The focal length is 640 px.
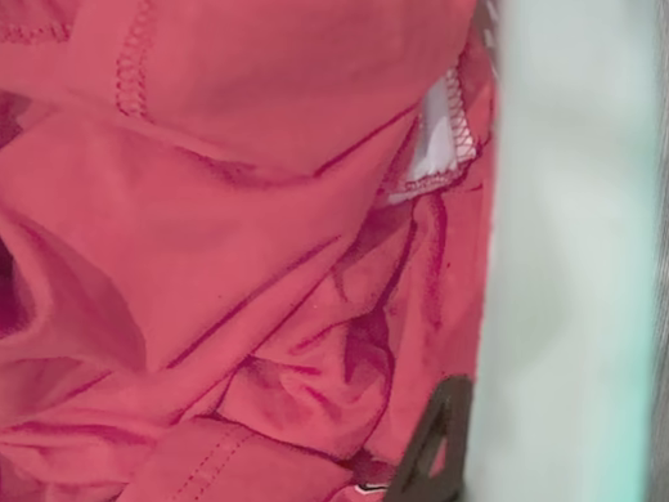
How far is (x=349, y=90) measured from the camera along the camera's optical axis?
12.4 centimetres

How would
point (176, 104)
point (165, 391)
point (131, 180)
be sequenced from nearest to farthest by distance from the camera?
point (176, 104)
point (131, 180)
point (165, 391)

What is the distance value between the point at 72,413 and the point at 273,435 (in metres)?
0.05

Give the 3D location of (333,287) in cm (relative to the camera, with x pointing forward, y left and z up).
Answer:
(15.5, 0.0, -0.9)

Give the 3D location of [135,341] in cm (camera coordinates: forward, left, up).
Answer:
(15.5, 4.4, -2.1)

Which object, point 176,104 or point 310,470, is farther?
point 310,470

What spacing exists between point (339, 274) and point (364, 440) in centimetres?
4.4

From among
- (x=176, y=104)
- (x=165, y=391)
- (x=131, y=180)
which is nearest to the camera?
(x=176, y=104)

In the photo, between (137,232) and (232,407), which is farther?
(232,407)

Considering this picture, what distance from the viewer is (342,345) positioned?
0.16 meters

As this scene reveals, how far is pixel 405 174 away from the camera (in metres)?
0.15

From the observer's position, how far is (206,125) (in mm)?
121

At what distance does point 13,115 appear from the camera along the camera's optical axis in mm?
156

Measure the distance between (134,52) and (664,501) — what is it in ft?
1.14

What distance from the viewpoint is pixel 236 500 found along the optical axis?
15.0cm

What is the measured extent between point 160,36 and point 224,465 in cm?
9.4

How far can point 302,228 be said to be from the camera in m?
0.14

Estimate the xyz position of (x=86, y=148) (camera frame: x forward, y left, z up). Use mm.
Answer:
(141, 48, 20)

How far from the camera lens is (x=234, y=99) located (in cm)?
11.9

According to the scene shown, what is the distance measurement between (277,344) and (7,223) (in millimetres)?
61

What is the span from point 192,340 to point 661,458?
287mm

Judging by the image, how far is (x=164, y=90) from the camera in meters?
0.12

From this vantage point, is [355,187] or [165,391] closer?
[355,187]
